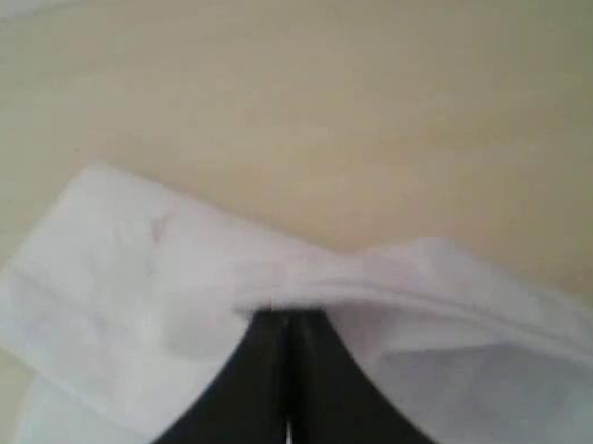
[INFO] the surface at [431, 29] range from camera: 200 millimeters.
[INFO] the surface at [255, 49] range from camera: 211 millimeters.
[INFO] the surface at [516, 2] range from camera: 198 millimeters.
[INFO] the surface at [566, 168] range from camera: 173 millimeters.
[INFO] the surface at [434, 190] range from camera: 178 millimeters.
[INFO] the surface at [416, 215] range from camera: 176 millimeters.
